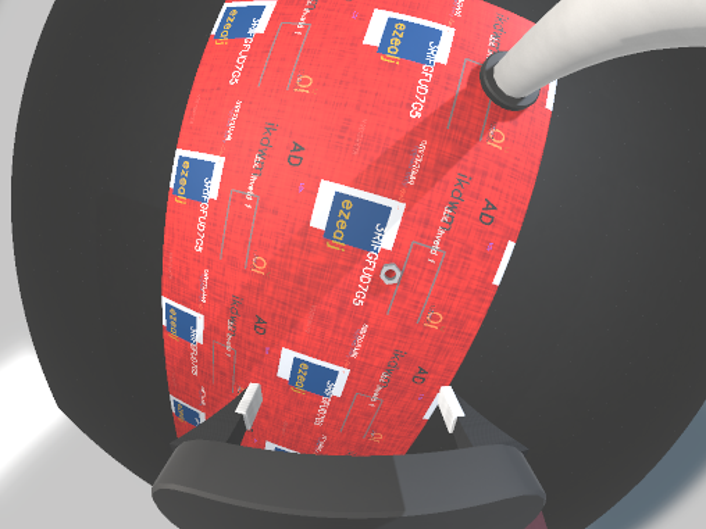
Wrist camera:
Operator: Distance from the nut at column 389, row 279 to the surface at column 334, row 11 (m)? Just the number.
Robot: 0.414
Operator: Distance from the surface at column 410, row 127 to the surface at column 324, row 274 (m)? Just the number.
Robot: 0.241
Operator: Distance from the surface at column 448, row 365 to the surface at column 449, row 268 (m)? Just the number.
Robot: 0.167
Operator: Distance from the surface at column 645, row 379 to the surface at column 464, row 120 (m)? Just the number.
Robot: 2.569
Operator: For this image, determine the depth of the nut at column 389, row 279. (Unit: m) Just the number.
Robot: 0.398
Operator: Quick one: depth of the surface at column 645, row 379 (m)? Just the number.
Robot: 1.268
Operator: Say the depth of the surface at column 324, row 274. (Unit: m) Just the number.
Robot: 0.419
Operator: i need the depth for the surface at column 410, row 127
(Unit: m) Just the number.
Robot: 0.349
